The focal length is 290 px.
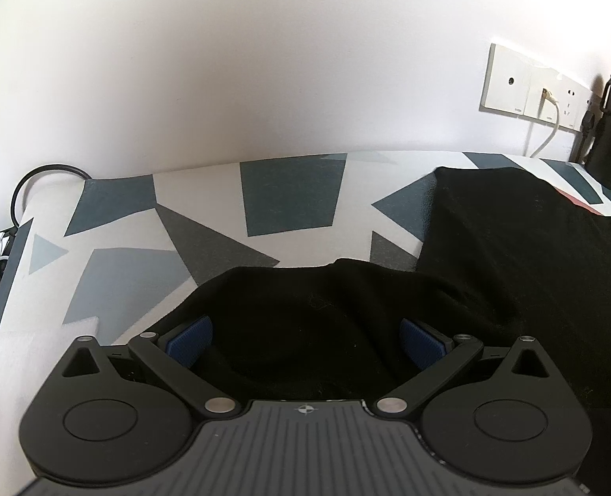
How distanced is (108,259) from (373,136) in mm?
279

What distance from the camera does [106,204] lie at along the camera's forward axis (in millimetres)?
234

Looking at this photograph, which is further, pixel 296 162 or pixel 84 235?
pixel 296 162

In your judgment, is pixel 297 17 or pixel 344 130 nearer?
pixel 297 17

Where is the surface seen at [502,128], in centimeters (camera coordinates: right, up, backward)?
(26.5, 16.2, -30.5)

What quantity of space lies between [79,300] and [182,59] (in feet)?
0.707

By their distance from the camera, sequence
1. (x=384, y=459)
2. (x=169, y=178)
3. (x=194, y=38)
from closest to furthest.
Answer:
(x=384, y=459)
(x=194, y=38)
(x=169, y=178)

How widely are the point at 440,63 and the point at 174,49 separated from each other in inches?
10.39

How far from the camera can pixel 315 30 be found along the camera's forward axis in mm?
209

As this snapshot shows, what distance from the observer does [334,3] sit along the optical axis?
0.192 m

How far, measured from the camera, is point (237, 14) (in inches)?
7.35

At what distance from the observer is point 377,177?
0.844 feet

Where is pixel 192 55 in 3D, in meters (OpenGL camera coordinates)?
(-0.100, 0.170, -0.204)

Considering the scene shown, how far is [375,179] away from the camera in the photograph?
25.6 cm

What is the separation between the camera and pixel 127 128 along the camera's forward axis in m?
0.232

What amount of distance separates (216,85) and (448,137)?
0.266 meters

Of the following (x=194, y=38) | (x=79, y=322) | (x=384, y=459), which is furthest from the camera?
(x=194, y=38)

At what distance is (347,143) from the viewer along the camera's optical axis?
0.963 feet

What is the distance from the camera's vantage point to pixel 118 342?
0.139 metres

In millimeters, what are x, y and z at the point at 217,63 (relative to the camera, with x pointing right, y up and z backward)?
(-78, 164, -214)

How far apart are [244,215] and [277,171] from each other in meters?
0.067

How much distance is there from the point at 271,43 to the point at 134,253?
0.688ft
